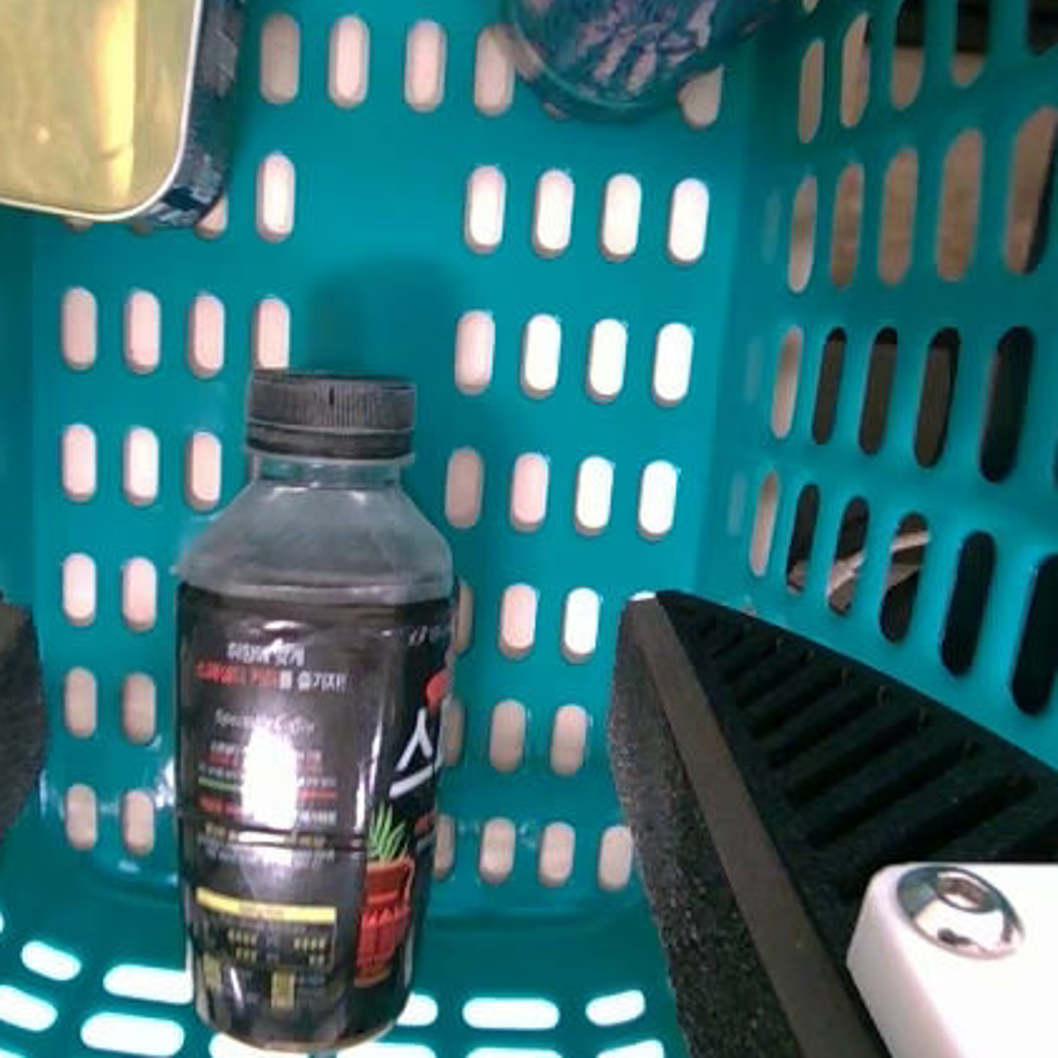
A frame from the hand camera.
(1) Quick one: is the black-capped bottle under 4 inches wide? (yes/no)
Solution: yes
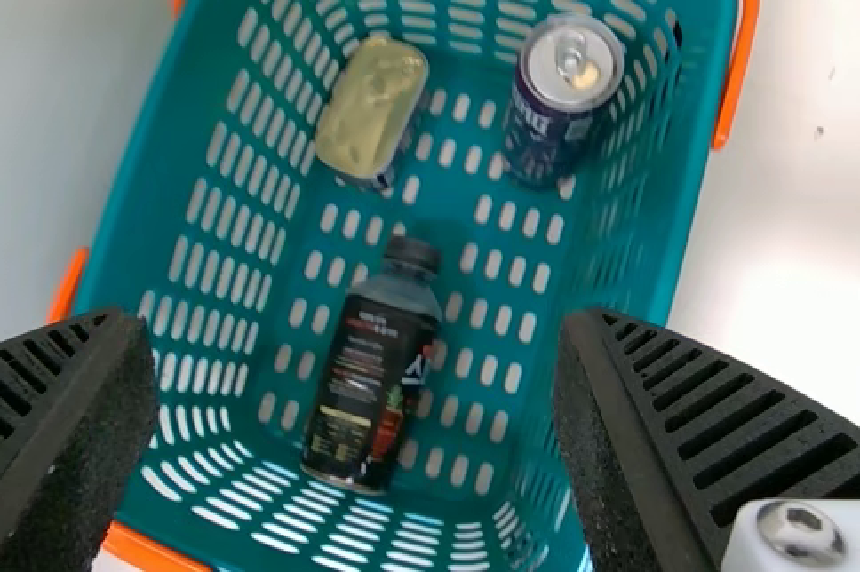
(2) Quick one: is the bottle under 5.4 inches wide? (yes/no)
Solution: yes
